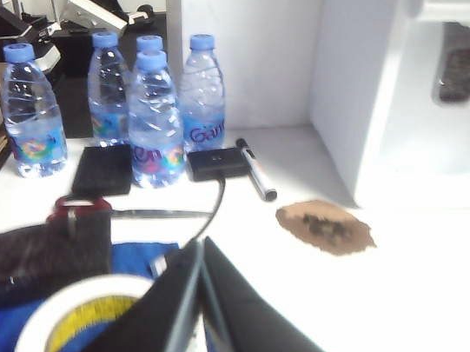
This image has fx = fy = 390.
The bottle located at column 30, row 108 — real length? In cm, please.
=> About 15.9cm, I think.
